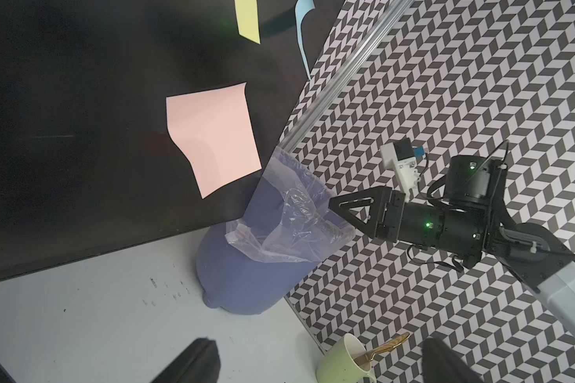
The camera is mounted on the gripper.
| lateral move to align with the pink sticky note | left: 2.9 inches |
| gripper advance needed to reach the pink sticky note | 6.0 inches |
